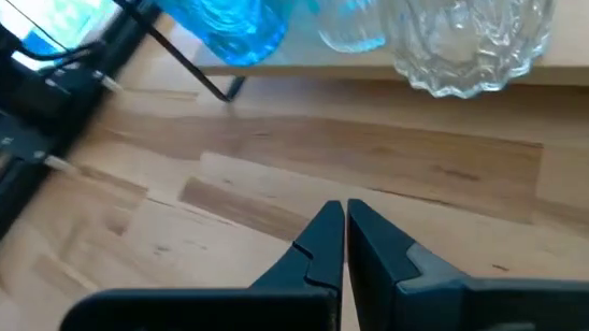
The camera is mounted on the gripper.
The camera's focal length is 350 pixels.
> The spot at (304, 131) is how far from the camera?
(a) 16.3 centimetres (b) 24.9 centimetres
b
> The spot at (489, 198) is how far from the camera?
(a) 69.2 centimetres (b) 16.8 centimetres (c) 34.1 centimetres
b
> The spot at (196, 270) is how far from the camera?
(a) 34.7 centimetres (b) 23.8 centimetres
b
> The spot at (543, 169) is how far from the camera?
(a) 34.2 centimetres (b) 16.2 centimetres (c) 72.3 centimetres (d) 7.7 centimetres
b
